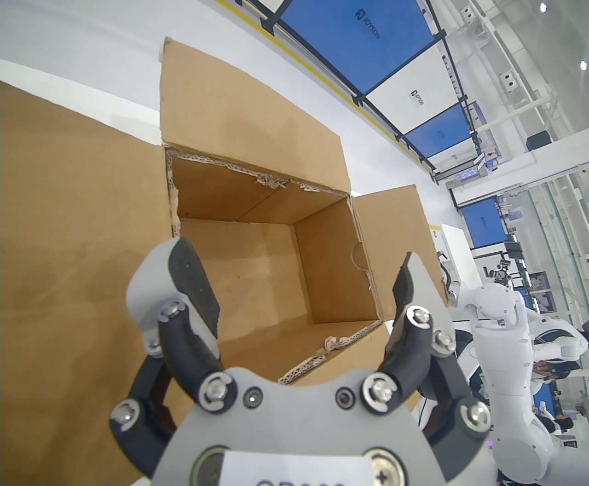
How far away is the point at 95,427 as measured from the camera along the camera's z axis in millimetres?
102

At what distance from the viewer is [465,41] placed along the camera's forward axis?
156.30 inches

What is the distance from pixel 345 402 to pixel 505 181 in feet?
21.260

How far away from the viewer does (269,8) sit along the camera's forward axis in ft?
5.610

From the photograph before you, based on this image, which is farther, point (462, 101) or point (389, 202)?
point (462, 101)

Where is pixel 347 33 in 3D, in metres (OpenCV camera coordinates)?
(0.446, -2.006, 1.995)

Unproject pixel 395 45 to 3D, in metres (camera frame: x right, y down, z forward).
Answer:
(0.987, -2.059, 2.155)

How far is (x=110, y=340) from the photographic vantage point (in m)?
0.118

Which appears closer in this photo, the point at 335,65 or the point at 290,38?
the point at 290,38

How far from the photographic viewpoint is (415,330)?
77 millimetres

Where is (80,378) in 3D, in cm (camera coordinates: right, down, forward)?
(-11.2, 6.9, 10.3)

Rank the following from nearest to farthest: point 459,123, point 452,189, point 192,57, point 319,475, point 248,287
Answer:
point 319,475, point 192,57, point 248,287, point 459,123, point 452,189

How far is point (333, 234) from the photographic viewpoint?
0.429m

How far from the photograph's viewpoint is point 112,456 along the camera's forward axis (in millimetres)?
105

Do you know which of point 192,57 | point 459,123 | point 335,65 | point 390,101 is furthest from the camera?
point 459,123

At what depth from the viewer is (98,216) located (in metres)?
0.127

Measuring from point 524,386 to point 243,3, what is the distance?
107.51 inches

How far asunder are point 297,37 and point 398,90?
1494mm

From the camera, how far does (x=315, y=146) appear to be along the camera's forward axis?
344 mm

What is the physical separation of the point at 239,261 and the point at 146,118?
277 mm

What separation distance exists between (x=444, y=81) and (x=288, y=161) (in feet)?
11.737

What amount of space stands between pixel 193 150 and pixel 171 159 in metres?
0.021

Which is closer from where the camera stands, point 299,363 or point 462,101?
point 299,363
